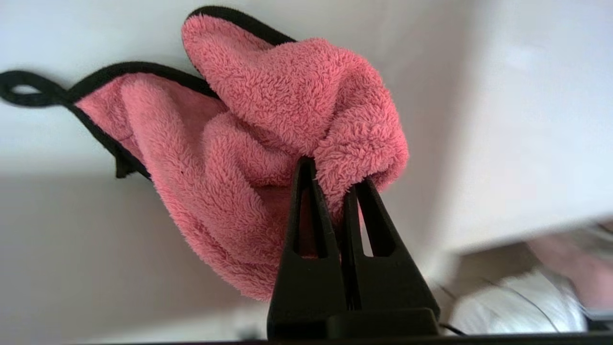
**Question:** Compared with point (485, 26), is point (56, 94) closer to the camera? Format: JSON
**Answer:** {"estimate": true}

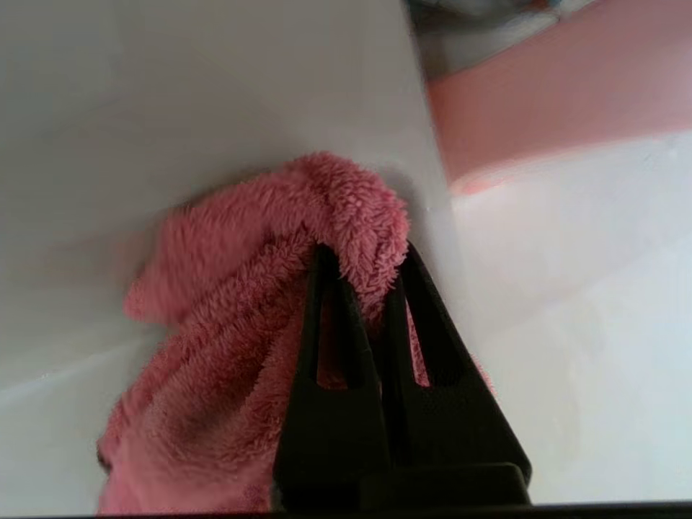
**Question:** Compared with point (466, 161), is point (605, 184) closer to the camera? Format: JSON
**Answer:** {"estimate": false}

